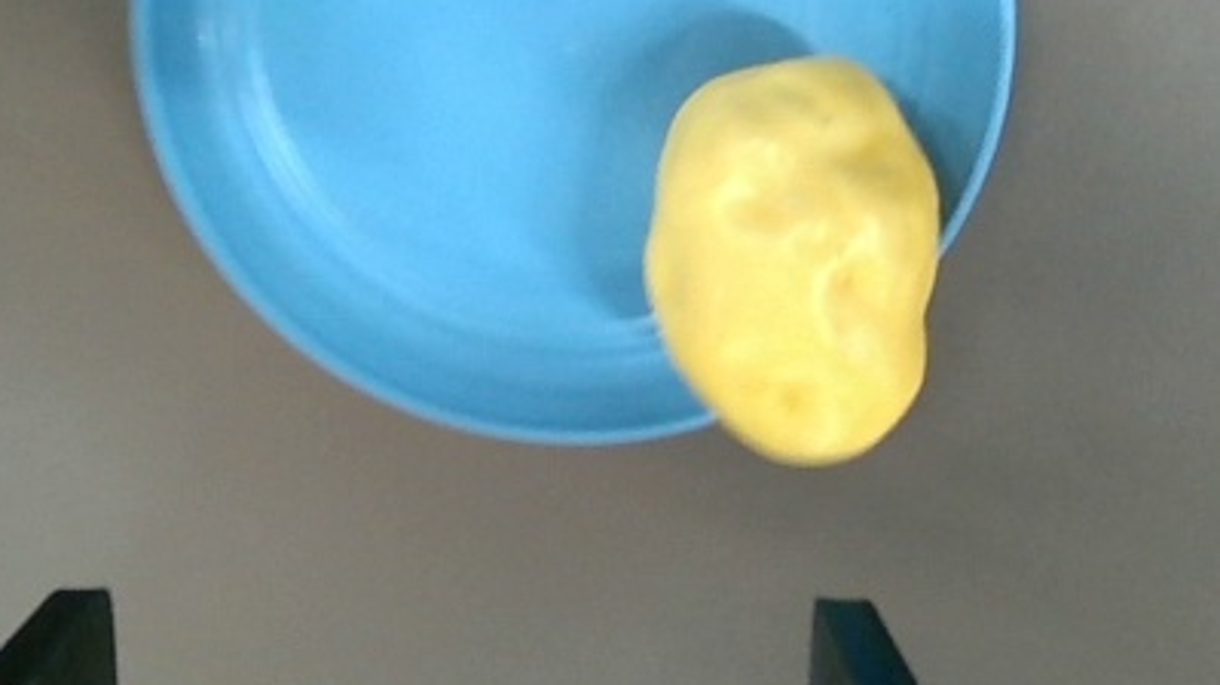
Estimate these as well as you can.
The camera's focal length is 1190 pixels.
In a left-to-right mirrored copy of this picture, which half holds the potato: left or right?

left

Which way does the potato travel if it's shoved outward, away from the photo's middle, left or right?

right

